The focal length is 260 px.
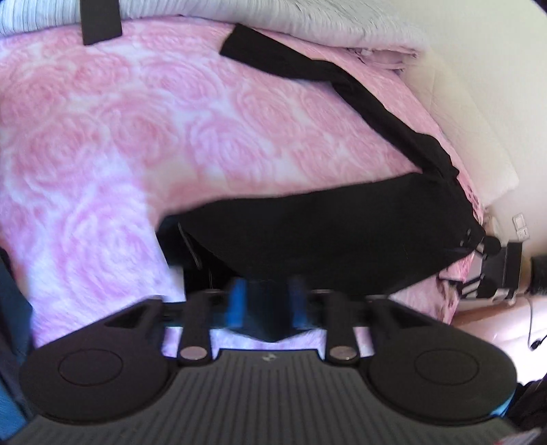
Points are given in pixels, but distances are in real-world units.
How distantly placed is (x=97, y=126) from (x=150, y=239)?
0.543 feet

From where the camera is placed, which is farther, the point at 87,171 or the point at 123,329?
the point at 87,171

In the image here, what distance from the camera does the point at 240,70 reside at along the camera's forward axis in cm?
40.7

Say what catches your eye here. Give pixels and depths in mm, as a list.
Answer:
- pink rose-patterned blanket (102, 136): 244 mm
- narrow sleeve (342, 89): 541 mm
- black garment (342, 236): 346 mm

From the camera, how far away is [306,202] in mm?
344

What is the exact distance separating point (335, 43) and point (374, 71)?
24.5 cm

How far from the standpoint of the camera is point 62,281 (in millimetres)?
177

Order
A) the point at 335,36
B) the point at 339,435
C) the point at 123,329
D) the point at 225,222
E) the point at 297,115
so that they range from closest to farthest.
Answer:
the point at 339,435, the point at 123,329, the point at 225,222, the point at 297,115, the point at 335,36

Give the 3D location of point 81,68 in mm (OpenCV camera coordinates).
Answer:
(-288, -250, 252)

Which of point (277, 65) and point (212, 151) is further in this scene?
point (277, 65)

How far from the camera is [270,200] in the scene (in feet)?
1.049

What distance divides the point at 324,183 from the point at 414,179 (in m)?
0.278

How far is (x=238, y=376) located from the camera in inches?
2.22

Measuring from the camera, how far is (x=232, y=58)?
40.7 centimetres

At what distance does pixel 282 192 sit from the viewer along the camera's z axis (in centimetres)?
33.7

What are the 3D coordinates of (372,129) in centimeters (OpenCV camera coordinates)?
(25.0, -24.9, 55.5)

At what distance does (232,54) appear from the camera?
0.407 m

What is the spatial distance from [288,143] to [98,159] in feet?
0.890
